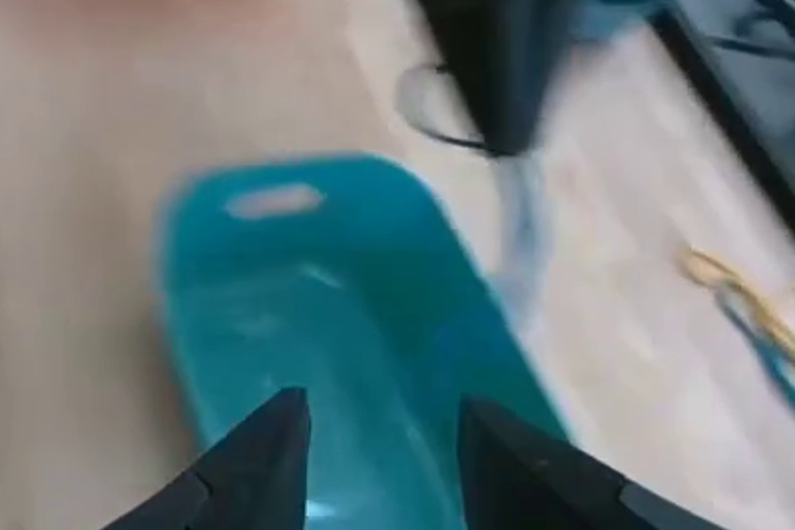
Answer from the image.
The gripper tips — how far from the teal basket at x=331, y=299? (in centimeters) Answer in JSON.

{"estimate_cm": 15.6}

